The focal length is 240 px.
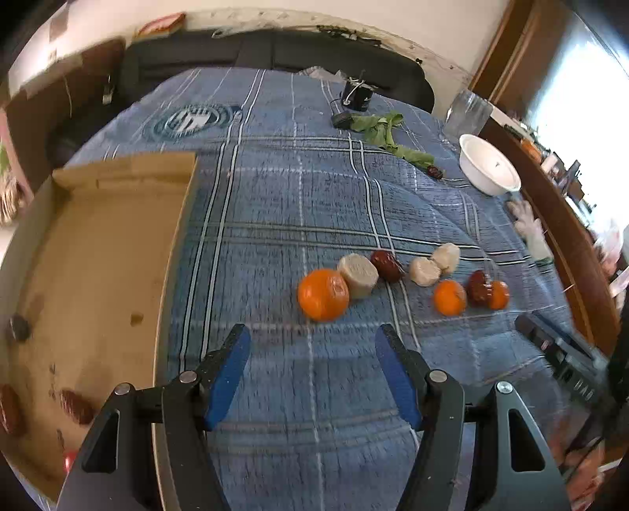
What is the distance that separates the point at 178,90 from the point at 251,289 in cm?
45.3

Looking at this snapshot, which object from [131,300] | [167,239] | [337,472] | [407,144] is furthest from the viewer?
[407,144]

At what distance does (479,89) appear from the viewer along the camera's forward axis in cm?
80.9

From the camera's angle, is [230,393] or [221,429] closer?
[230,393]

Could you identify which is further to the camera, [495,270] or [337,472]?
[495,270]

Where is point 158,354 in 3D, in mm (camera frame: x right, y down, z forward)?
(-79, 46, 100)

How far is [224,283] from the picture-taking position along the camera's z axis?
166 millimetres

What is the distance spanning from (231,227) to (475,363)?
0.249 meters

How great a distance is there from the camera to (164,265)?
158 mm

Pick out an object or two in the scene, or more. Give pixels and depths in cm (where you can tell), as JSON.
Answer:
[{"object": "pale cut chunk", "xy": [359, 274], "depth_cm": 17.0}, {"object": "blue plaid cloth", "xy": [299, 204], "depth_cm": 22.4}, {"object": "open cardboard box", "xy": [98, 252]}, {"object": "large orange", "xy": [323, 294], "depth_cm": 15.0}, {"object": "dark red date", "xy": [387, 265], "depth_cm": 19.1}]

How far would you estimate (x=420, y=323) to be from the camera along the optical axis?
0.604 ft

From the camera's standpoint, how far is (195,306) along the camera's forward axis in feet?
0.498

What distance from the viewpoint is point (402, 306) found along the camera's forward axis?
7.44 inches

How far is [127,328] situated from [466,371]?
269 millimetres

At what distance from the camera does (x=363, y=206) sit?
0.240 metres

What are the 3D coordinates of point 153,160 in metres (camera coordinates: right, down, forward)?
(-0.148, -0.096, 0.173)

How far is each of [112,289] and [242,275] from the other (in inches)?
4.19

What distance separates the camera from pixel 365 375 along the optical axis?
152 millimetres
